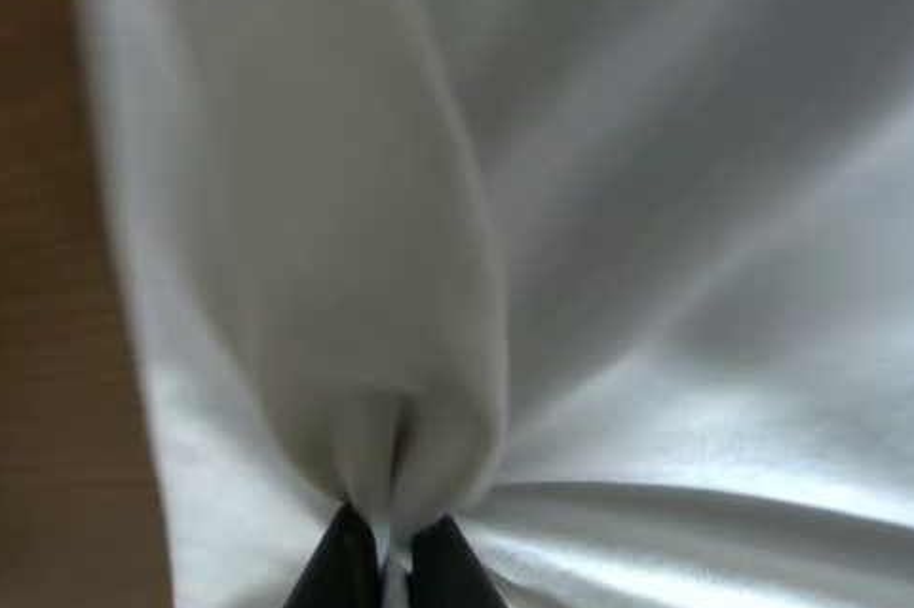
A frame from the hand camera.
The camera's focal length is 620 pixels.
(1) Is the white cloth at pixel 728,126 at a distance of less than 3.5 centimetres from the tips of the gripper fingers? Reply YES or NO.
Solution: NO.
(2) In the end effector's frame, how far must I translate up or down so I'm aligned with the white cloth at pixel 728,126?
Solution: Up: 6.1 centimetres.
